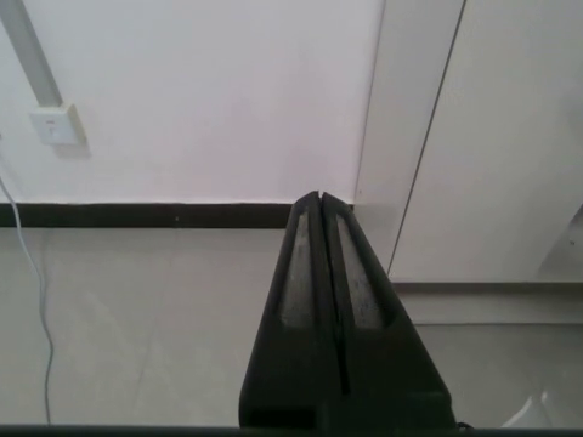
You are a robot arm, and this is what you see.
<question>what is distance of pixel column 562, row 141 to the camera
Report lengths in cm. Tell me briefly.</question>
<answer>The camera is 52.2 centimeters from pixel column 562, row 141.</answer>
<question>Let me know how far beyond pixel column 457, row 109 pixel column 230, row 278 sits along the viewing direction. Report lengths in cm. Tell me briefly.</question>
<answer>Pixel column 230, row 278 sits 39.1 centimeters further back.</answer>
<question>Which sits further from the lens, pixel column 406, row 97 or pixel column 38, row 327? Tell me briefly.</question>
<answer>Pixel column 38, row 327, by depth.</answer>
